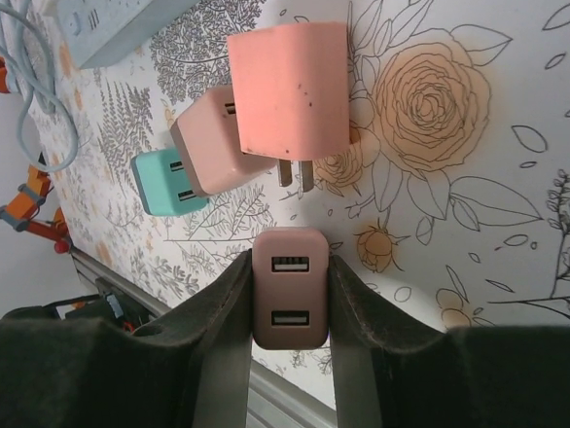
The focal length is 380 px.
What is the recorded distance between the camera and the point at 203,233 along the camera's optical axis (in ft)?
0.862

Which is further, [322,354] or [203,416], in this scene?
[322,354]

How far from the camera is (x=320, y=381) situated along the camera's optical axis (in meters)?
0.206

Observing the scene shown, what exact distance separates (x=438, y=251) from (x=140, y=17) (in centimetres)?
17.3

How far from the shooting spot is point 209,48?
0.629 ft

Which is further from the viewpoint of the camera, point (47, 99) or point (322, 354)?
point (47, 99)

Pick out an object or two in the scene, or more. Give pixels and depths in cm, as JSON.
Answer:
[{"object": "pink plug", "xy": [290, 303], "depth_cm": 12.7}]

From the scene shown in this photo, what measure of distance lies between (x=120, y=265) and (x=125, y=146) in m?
0.203

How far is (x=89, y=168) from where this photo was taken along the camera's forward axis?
451 millimetres

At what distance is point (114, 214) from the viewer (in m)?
0.425

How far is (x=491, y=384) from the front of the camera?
3.0 cm

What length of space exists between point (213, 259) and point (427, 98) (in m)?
0.187

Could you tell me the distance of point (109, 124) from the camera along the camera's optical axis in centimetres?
34.4

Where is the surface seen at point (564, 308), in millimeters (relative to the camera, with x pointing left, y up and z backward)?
(-76, -26, -101)

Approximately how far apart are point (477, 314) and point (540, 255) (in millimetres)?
30

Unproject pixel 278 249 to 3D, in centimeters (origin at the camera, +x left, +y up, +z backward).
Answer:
(0.2, -1.2, -12.8)

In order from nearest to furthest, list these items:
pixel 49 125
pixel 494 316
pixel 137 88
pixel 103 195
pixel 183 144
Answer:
pixel 494 316 → pixel 183 144 → pixel 137 88 → pixel 103 195 → pixel 49 125

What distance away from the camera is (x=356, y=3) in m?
0.122
